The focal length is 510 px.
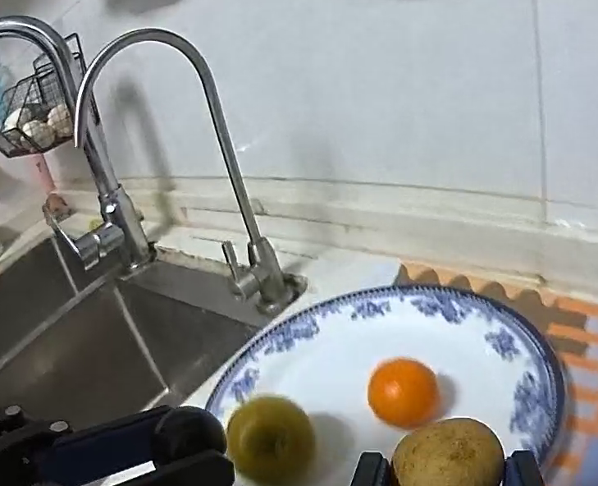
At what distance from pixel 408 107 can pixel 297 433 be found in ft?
0.846

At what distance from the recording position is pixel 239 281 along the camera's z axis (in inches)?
16.80

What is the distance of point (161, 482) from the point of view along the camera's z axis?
0.133 m

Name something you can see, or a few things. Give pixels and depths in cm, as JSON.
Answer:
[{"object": "brown fruit", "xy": [449, 472], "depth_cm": 9.6}, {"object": "plate", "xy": [520, 357], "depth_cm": 27.2}, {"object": "orange", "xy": [403, 391], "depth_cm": 25.2}]

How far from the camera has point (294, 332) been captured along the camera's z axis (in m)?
0.361

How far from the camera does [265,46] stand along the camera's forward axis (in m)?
0.450

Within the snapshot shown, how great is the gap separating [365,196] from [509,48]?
192 millimetres

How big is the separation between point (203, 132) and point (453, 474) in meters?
0.538

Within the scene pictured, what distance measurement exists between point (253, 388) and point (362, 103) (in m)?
0.240

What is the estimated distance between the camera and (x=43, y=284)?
0.728 meters

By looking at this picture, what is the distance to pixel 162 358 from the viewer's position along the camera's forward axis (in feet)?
1.451

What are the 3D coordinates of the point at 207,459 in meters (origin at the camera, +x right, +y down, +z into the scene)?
(-0.032, 0.067, 0.151)

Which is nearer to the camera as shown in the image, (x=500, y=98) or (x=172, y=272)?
(x=500, y=98)

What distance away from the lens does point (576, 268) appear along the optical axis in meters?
0.323

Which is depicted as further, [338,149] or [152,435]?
[338,149]

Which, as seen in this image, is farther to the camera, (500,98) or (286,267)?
(286,267)

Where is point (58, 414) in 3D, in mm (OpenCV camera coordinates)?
(-237, 143, 422)

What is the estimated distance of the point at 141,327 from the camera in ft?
1.665
